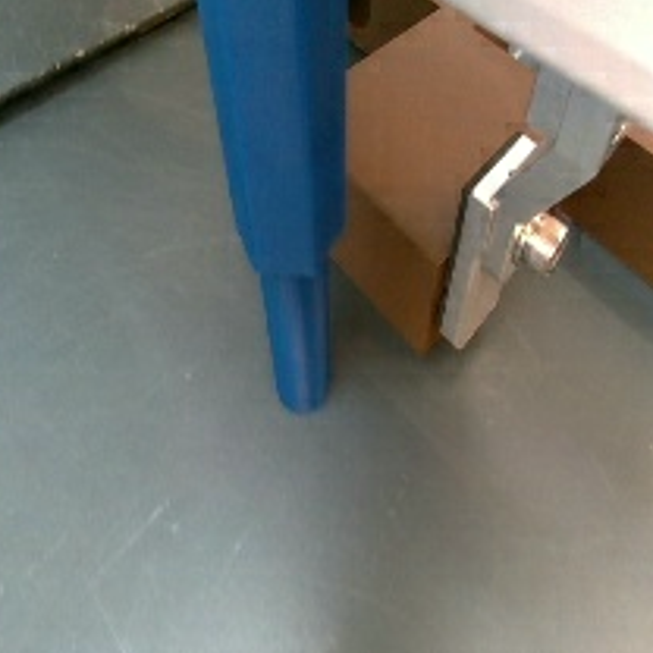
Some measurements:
Could you check if point <488, 519> is closer to the camera than 200 millimetres?
Answer:
Yes.
Between point <280, 613> and point <488, 519>, how far is it? Answer in millimeters. Roughly is fine.
Answer:
roughly 52 millimetres
closer to camera: point <563, 381> or point <280, 613>?
Answer:
It looks like point <280, 613> is nearer.
Please tell me the depth of point <58, 393> as seen from the camera. Answer in millimeters. Roughly is fine.
Answer:
I'd say 137 millimetres.
how far apart point <58, 393> and point <563, 381>
Answer in millimeters. Roughly is fine.
Answer:
That's roughly 140 millimetres.
Based on this photo, what's the distance between point <321, 340> and point <17, 478>? Answer in millimeters. Roughly is fine.
Answer:
Approximately 82 millimetres.
Please report the distance between the lens and point <616, 500>. Answer in millimeters. Roughly is fine.
Answer:
The camera is 119 millimetres from point <616, 500>.
